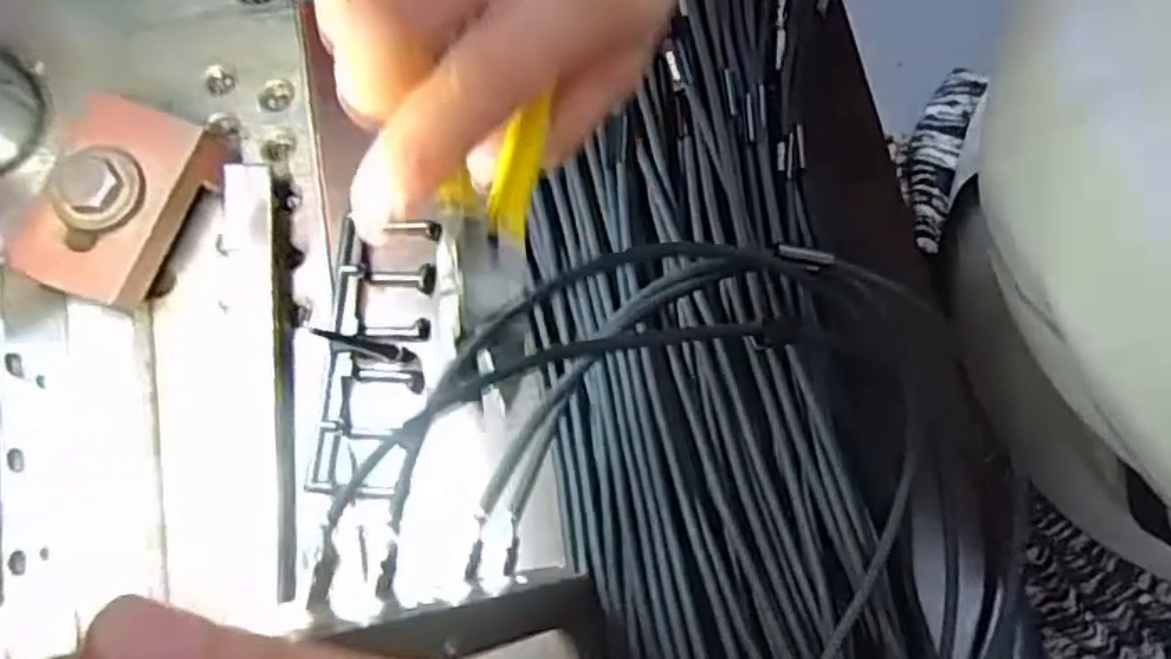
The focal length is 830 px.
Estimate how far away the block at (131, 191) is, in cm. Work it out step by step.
Endpoints: (167, 111), (65, 295)
Actual size ≈ 7.9 cm
Size in pixels = √((167 - 65)² + (295 - 111)²) = 210 px
Distance from the camera = focal length × actual size / size in pixels = 830 × 7.9 / 210 = 31.2 cm
